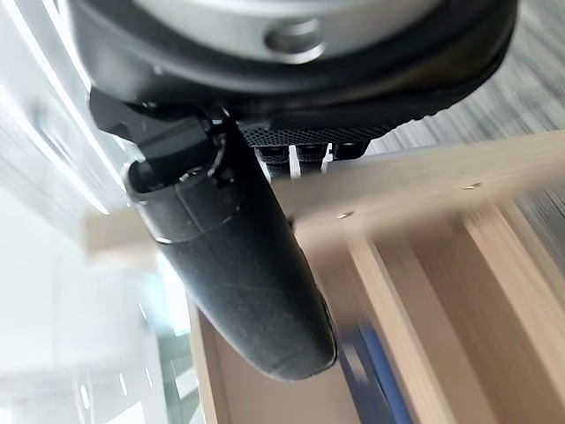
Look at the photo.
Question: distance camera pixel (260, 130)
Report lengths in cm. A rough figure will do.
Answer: It's roughly 6cm from the lens.

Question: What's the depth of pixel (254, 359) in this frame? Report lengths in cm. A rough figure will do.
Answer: It's roughly 8cm from the lens.

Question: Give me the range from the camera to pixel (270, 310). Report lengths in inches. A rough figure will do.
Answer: Roughly 3in.

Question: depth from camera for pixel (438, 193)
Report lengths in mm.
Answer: It's about 136mm away.

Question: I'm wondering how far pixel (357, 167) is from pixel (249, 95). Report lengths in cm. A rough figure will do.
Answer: roughly 9cm

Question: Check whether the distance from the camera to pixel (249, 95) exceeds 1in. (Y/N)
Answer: Y.

